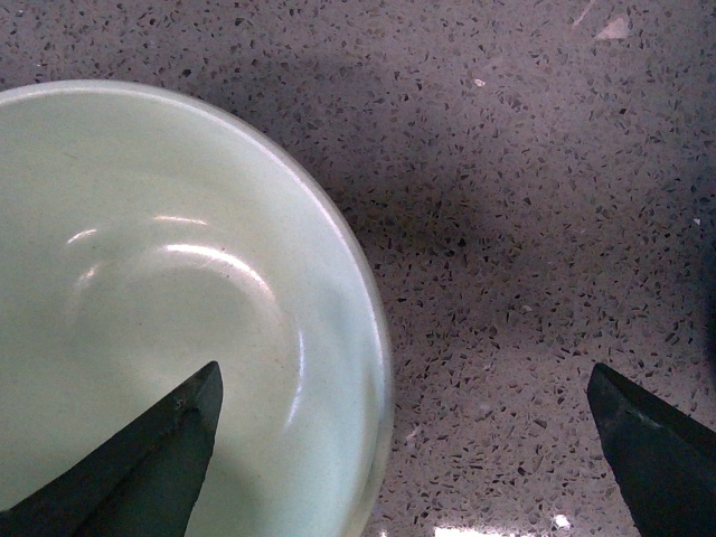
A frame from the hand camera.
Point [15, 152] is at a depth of 10 cm.
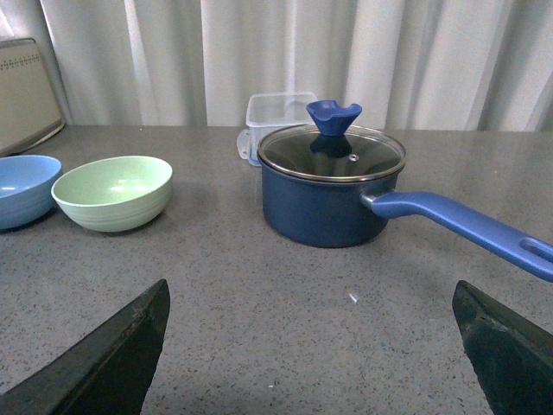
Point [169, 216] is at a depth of 44 cm.
